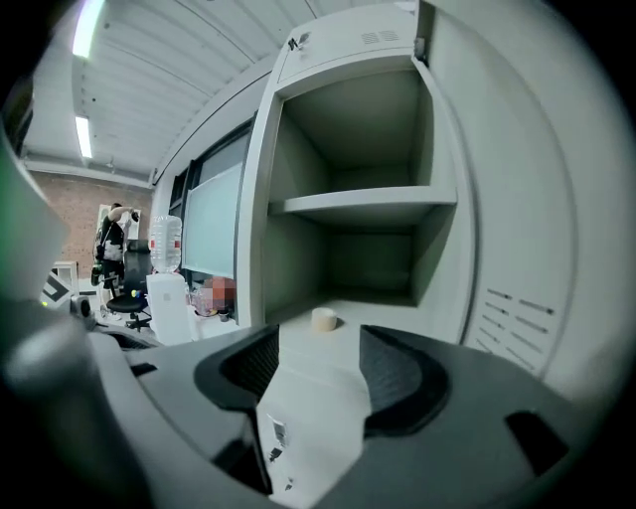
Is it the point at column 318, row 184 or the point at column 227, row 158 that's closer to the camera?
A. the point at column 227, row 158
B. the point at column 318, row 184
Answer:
B. the point at column 318, row 184
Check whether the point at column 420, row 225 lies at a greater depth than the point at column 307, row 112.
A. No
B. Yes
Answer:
B. Yes
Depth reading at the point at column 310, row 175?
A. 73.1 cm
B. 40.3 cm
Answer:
B. 40.3 cm
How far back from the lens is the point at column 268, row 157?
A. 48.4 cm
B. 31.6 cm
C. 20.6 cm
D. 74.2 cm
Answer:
C. 20.6 cm
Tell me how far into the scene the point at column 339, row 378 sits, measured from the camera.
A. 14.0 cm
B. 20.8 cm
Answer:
A. 14.0 cm
